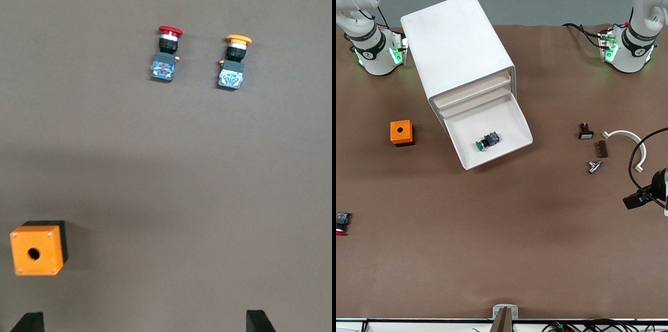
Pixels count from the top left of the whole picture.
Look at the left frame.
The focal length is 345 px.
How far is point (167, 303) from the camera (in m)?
0.656
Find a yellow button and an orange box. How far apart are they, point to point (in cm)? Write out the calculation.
Yellow button: pixel (235, 62), depth ~ 52.8 cm
Orange box: pixel (39, 249), depth ~ 57.0 cm
Difference across the image ~ 43.2 cm
Depth difference = 57.0 - 52.8 = 4.2 cm
Total distance = sqrt(difference across the image**2 + depth difference**2) = sqrt(43.2**2 + 4.2**2) = 43.4 cm
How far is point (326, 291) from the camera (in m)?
0.638
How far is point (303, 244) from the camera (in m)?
0.618
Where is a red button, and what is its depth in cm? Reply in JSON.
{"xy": [166, 55], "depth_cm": 52.7}
